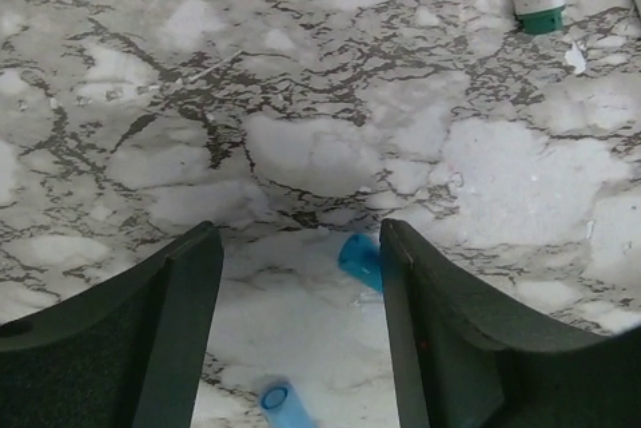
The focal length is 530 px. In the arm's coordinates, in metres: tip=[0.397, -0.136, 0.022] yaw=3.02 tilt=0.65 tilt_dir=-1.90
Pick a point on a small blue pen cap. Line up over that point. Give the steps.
Small blue pen cap: pixel (359, 258)
Spot straight below the gripper: (296, 223)
Error right in the picture ≈ 0.019 m
Error up in the picture ≈ -0.012 m
Picture right, in the arm's axes = (cos(yaw), sin(yaw)) = (cos(3.02), sin(3.02)) = (-0.993, 0.121)
Picture up, in the arm's axes = (-sin(yaw), cos(yaw)) = (-0.121, -0.993)
Move = error right × picture right + error up × picture up = 0.019 × (-0.993, 0.121) + (-0.012) × (-0.121, -0.993) = (-0.017, 0.014) m
Target = tip + move = (0.397, -0.136) + (-0.017, 0.014) = (0.380, -0.122) m
Length of the move = √((-0.017)² + 0.014²) = 0.022 m
Already lined up (within 0.02 m)? 0.022 ≥ 0.02, so no
